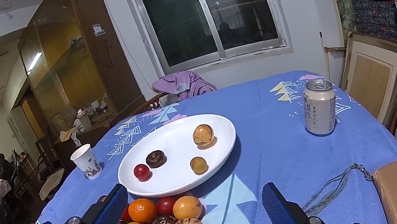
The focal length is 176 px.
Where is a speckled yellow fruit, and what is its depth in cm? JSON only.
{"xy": [202, 136], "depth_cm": 34.0}
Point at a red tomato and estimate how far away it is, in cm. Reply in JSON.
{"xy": [141, 171], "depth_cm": 32.4}
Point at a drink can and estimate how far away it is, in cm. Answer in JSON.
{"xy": [320, 111], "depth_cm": 24.4}
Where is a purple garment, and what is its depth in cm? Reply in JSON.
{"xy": [183, 84], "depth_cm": 116.6}
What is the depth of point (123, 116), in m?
1.289
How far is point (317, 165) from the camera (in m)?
0.222
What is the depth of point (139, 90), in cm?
155.5
